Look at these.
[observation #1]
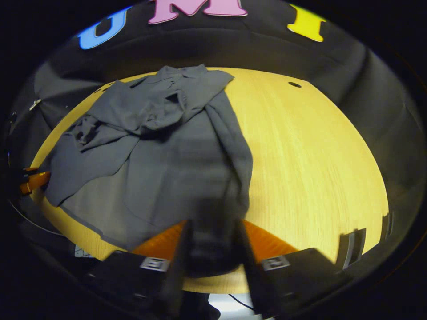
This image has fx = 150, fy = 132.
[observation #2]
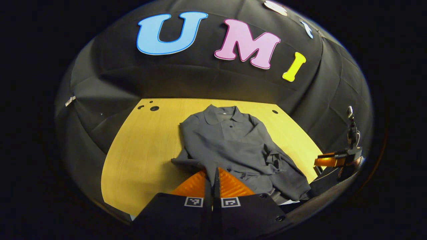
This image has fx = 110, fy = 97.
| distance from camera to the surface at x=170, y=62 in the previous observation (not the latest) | 0.477 m |
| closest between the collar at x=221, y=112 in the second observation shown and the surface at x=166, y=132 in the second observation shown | The surface at x=166, y=132 in the second observation shown |
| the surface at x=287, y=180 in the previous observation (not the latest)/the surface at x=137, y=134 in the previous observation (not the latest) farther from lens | The surface at x=137, y=134 in the previous observation (not the latest) |
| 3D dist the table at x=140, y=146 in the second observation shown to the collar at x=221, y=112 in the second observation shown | 0.451 m |
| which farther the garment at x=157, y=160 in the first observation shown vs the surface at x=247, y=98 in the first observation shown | The surface at x=247, y=98 in the first observation shown |
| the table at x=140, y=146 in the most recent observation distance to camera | 0.321 m |
